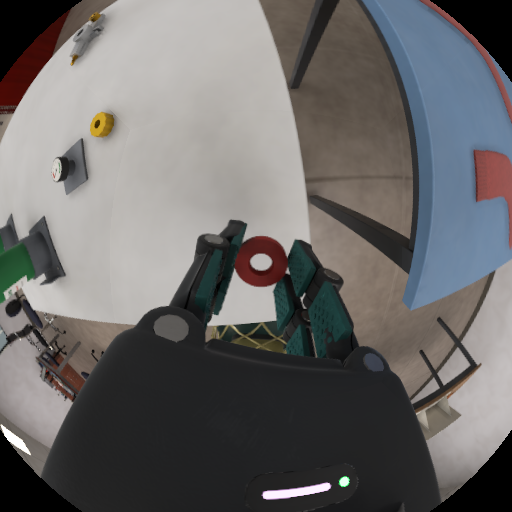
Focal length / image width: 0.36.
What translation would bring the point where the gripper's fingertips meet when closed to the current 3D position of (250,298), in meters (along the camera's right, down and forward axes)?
(-0.011, 0.046, 0.115)

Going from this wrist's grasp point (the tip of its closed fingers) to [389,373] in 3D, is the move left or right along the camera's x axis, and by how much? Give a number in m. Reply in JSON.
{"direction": "right", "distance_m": 0.035}

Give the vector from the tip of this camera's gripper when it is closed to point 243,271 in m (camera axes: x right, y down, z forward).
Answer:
(-0.013, 0.001, 0.013)

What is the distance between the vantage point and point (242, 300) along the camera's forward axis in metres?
0.245

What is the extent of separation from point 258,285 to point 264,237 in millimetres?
39

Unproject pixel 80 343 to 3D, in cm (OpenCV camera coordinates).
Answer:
(-271.2, 135.2, 173.0)

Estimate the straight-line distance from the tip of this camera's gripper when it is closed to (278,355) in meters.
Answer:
0.087

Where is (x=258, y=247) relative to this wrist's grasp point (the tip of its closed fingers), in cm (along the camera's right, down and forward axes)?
(-0.2, -1.7, 0.4)

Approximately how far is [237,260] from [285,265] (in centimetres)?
3.6

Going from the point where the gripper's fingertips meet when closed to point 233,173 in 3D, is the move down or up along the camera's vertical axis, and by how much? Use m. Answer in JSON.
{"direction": "up", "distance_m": 0.096}

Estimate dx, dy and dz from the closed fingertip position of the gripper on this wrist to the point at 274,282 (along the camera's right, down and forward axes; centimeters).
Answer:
(1.1, 1.0, 1.6)

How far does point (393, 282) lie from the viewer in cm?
107.8

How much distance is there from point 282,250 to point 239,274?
38 mm

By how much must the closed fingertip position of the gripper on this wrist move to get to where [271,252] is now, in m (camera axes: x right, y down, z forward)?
(0.008, -0.013, 0.005)

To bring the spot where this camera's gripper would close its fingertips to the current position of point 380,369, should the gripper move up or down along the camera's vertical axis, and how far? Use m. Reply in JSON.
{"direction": "down", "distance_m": 0.022}

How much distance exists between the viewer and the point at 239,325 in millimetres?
963

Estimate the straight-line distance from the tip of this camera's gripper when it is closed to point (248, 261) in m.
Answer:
0.014

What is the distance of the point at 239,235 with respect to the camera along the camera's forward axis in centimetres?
10.5

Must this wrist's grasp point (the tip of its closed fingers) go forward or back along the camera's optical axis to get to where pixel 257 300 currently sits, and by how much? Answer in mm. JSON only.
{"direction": "forward", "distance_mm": 116}

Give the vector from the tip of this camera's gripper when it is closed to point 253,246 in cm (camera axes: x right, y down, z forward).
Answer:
(-0.5, -1.7, 0.4)
